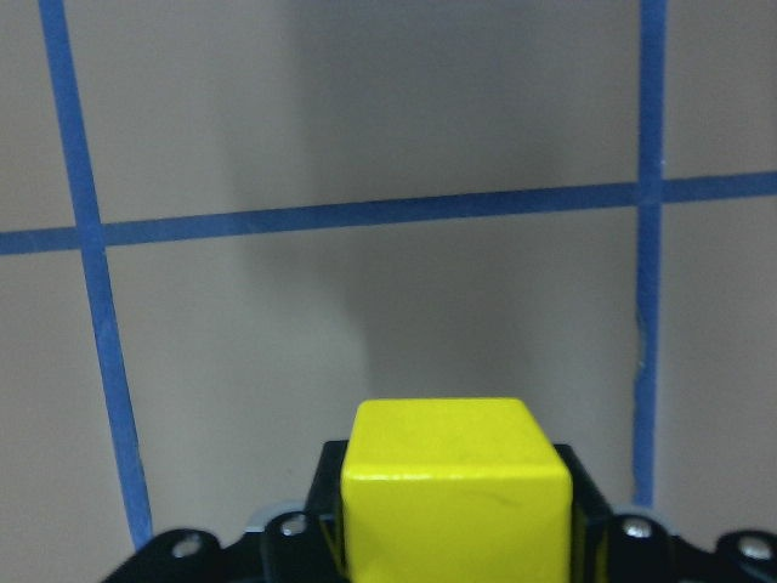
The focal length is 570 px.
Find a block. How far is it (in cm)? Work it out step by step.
Location: (457, 486)
Endpoints: (341, 490), (571, 490)
Size in pixels = 571 - 341 = 230 px
Real size ≈ 5.1 cm
Depth = focal length × real size / size in pixels = 570 × 5.1 / 230 = 12.6 cm
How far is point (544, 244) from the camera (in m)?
0.247
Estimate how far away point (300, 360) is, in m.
0.259
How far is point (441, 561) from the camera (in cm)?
12.8
